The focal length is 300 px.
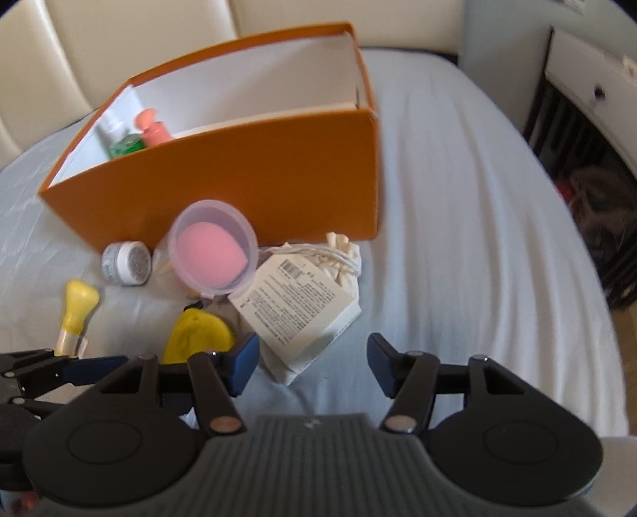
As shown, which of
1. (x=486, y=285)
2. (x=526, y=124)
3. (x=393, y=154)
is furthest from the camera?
(x=526, y=124)

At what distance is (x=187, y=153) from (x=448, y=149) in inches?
10.00

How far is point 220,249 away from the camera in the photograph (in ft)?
0.609

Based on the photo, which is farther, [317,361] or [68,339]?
[68,339]

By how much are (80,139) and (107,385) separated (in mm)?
305

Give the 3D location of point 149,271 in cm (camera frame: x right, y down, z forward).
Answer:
(-15.5, 0.4, 24.7)

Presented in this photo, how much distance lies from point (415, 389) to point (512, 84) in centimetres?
86.5

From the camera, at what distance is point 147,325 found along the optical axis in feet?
0.719

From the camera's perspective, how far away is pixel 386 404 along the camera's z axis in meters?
0.163

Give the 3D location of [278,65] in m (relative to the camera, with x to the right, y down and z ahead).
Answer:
(-0.043, -0.234, 0.285)

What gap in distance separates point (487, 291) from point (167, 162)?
23.1cm

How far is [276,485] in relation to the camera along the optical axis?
0.040 metres

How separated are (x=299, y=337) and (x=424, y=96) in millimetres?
367

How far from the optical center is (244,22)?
16.82 inches

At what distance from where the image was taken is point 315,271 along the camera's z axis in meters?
0.184

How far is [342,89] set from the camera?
311 millimetres

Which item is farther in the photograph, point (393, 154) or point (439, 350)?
point (393, 154)

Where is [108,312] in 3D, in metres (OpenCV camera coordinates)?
(-0.197, 0.044, 0.231)

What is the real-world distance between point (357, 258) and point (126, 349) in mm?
204

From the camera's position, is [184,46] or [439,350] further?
[184,46]

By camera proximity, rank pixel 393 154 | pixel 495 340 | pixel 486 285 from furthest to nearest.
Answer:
pixel 393 154 > pixel 486 285 > pixel 495 340

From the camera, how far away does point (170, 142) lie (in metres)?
0.145

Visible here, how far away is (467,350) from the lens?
169mm
